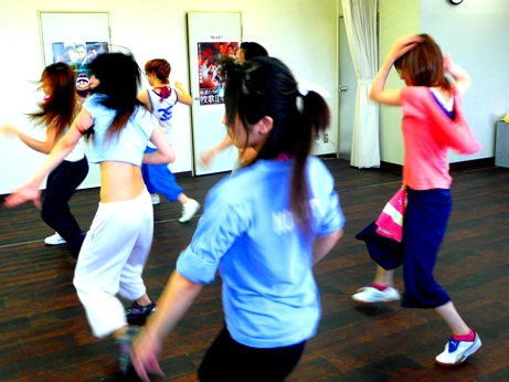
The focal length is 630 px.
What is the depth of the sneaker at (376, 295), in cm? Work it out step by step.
Opposite edges: (351, 296), (400, 296)
Real size across the line of sight ≈ 27.8 cm
Size in the image = 400 - 351 = 49 px
Depth = focal length · real size / size in the image = 630 · 27.8 / 49 = 357.4 cm
